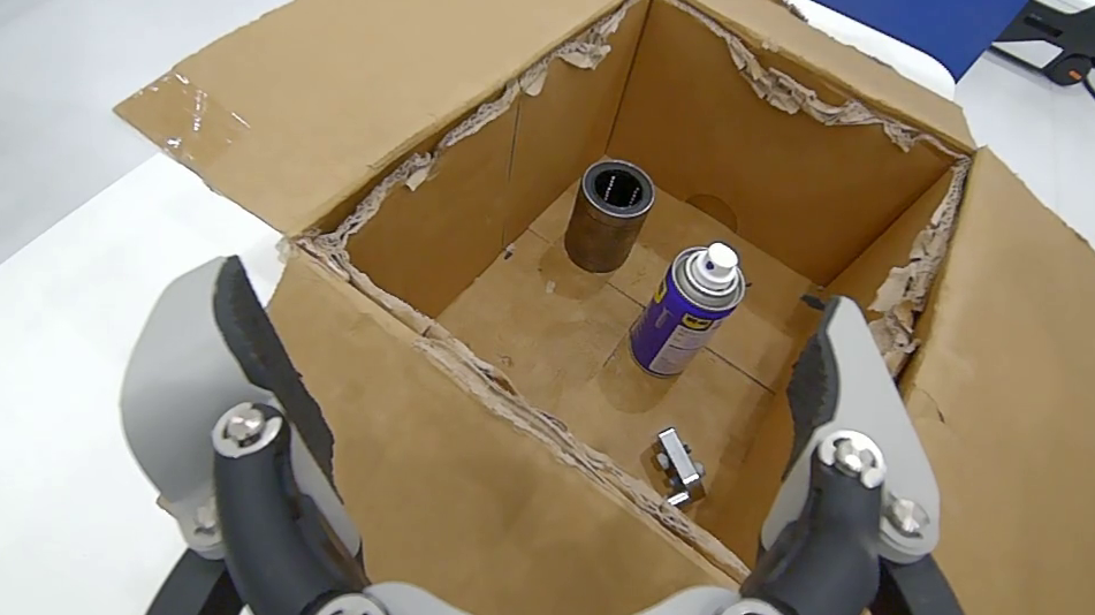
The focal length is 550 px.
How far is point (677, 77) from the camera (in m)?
0.399
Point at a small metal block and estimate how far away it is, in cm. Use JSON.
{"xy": [682, 463], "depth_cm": 32.4}
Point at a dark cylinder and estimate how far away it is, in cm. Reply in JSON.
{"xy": [609, 215], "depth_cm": 36.0}
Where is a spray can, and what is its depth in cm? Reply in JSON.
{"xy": [686, 312], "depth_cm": 31.4}
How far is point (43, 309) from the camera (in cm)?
34.2
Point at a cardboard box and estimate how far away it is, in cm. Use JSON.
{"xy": [788, 176], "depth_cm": 39.9}
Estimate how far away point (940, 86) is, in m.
0.649
